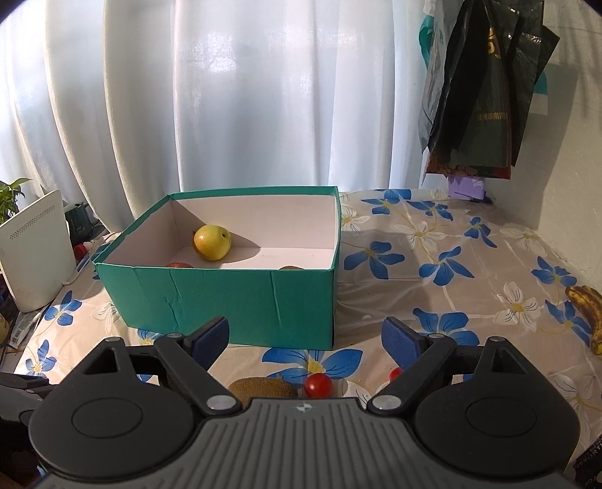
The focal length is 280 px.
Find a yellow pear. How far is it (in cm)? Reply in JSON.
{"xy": [213, 242], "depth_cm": 41.6}
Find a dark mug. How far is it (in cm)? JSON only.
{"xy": [79, 222], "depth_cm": 52.9}
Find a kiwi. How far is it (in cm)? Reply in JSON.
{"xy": [262, 388], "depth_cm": 22.5}
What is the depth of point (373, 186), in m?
0.660
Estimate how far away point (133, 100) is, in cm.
44.0
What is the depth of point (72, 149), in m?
0.425
